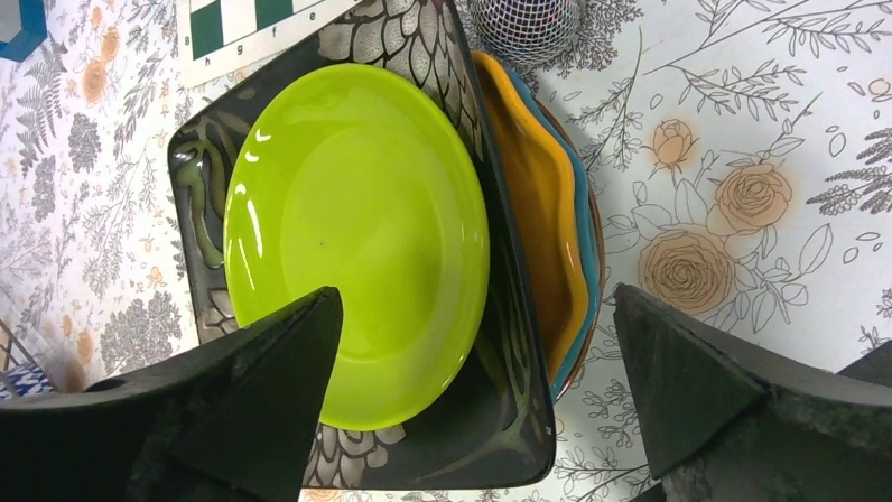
Is the gripper located right or left of the green-white chequered board near <252, 6> in the camera view?
a. left b. right
=> b
Is the black floral plate near <476, 445> to the right of the green-white chequered board near <252, 6> or to the left of it, in the image?
a. right b. left
=> a
to avoid bumping into the lime plate near <354, 210>, should the gripper go left or right?
a. right b. left
=> a
